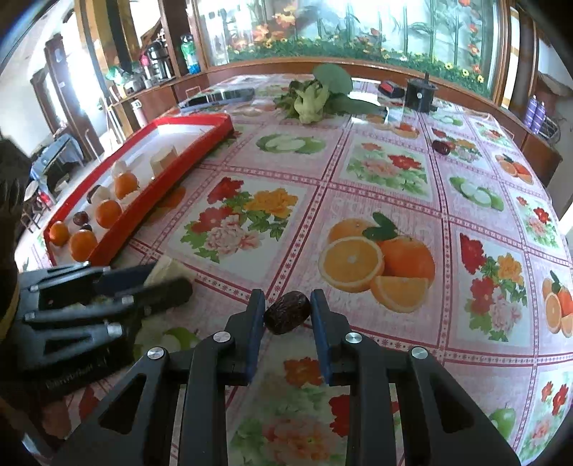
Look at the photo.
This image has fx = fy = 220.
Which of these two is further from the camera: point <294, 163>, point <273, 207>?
Point <294, 163>

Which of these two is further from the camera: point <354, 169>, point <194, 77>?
Point <194, 77>

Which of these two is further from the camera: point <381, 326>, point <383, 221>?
Point <383, 221>

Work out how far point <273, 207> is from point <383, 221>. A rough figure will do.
0.09 meters

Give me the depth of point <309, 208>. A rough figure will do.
0.18 meters

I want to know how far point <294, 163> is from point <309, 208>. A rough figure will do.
0.07 meters

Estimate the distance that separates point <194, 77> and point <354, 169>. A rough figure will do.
1.45 meters

